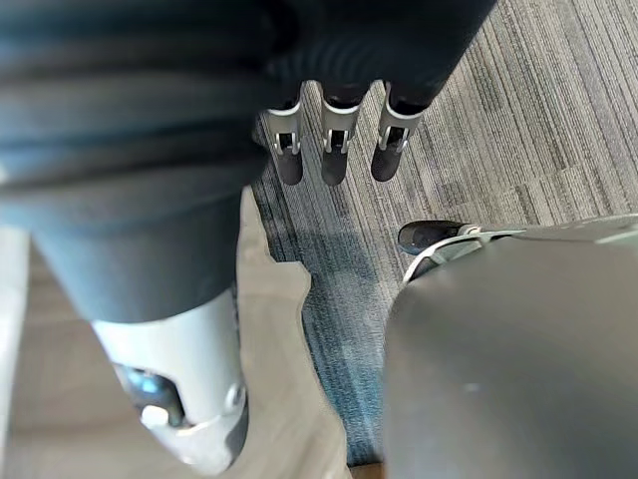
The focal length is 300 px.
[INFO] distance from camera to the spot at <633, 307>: 9.8 centimeters.
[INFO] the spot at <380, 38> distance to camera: 6.1 centimeters.
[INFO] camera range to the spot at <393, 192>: 55.0 centimeters.
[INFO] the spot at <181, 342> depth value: 6.5 centimeters.
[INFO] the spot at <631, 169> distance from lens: 47.0 centimeters.
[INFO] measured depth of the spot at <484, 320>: 13.0 centimeters.
